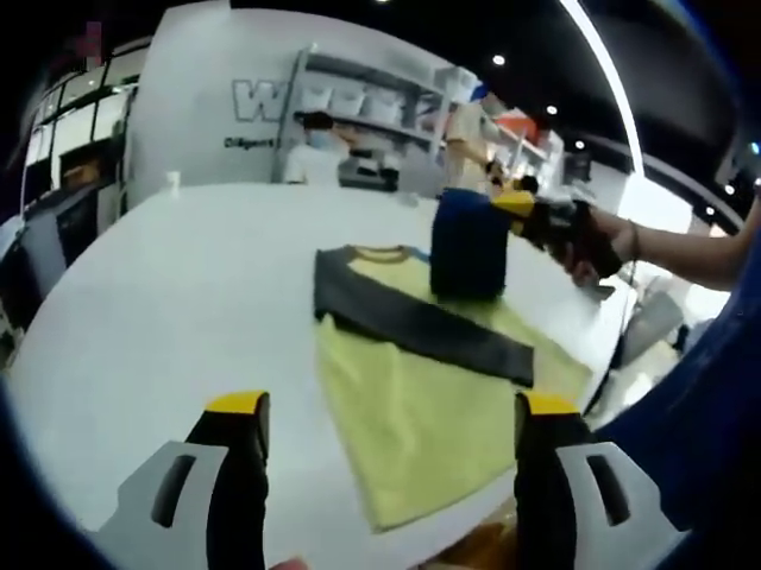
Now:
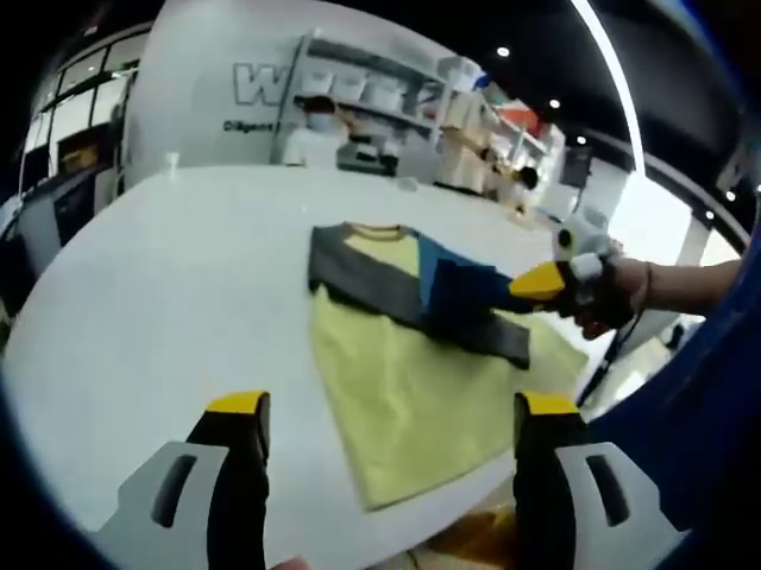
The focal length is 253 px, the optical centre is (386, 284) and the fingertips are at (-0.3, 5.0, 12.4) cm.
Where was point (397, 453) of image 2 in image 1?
[404, 476]
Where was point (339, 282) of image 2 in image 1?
[345, 309]
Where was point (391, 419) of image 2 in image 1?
[398, 445]
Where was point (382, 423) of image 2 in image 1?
[389, 448]
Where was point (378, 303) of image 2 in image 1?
[384, 329]
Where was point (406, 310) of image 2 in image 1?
[411, 335]
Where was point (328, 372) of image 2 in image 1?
[336, 401]
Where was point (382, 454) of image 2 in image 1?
[389, 477]
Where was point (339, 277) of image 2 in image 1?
[345, 304]
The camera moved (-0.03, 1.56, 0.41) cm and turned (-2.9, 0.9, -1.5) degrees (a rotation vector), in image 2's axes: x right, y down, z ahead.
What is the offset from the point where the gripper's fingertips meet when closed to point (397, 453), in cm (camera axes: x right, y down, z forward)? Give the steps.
Same point in image 1: (404, 476)
Lens distortion: too large to triangulate
Estimated depth ≈ 15.0 cm
Right of the camera ≈ 0.8 cm
Down from the camera ≈ 12.0 cm
Offset = (right, down, depth) − fingertips = (0.8, 12.0, 15.0) − (-0.3, 5.0, 12.4) = (1.1, 7.0, 2.6) cm
Between the fingers? no
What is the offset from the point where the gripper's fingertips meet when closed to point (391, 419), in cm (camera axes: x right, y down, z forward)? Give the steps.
Same point in image 1: (398, 445)
Lens distortion: too large to triangulate
Estimated depth ≈ 17.3 cm
Right of the camera ≈ 0.4 cm
Down from the camera ≈ 10.3 cm
Offset = (right, down, depth) − fingertips = (0.4, 10.3, 17.3) − (-0.3, 5.0, 12.4) = (0.7, 5.3, 4.9) cm
Between the fingers? no
